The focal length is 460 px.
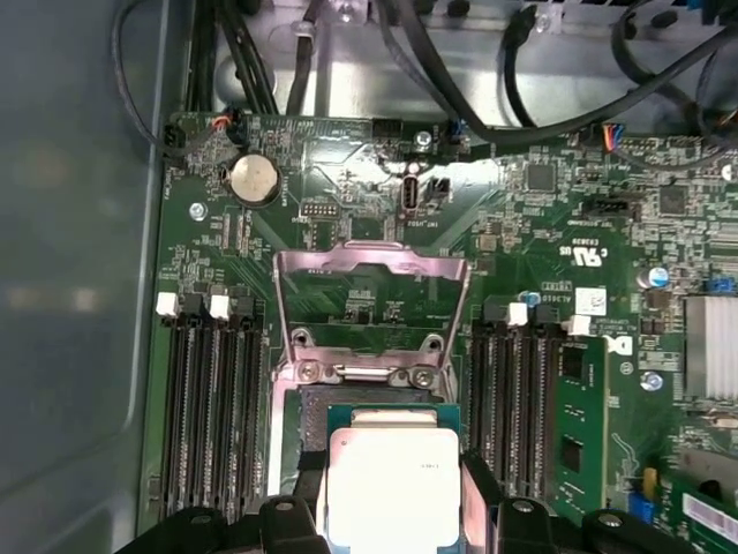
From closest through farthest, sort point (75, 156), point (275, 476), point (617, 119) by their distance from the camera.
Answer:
1. point (75, 156)
2. point (275, 476)
3. point (617, 119)

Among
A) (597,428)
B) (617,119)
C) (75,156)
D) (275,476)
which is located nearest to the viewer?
(75,156)

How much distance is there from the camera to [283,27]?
218 mm

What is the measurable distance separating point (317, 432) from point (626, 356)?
133 mm

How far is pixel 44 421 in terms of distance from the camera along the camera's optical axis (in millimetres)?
131

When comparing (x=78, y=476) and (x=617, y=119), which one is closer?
(x=78, y=476)

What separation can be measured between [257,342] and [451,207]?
0.099m

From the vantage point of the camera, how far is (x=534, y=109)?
212 mm

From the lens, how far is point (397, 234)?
0.195 meters

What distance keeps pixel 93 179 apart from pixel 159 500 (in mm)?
127

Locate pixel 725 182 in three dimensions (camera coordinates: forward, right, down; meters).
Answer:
(0.199, 0.158, -0.043)

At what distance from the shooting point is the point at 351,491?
0.147 meters

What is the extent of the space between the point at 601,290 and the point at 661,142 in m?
0.072

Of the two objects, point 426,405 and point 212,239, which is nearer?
point 426,405

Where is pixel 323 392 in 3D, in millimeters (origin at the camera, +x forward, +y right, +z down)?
(185, -17, 45)

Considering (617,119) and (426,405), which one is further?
(617,119)

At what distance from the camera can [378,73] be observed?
214 mm

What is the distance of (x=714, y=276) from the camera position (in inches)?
7.70

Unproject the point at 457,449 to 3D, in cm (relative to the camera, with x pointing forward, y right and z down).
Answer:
(15.0, 3.0, 5.5)

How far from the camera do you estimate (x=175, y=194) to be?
0.640ft

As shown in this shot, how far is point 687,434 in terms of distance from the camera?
0.624 feet

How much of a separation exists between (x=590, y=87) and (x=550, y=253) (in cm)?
8.6

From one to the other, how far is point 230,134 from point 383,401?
123 millimetres
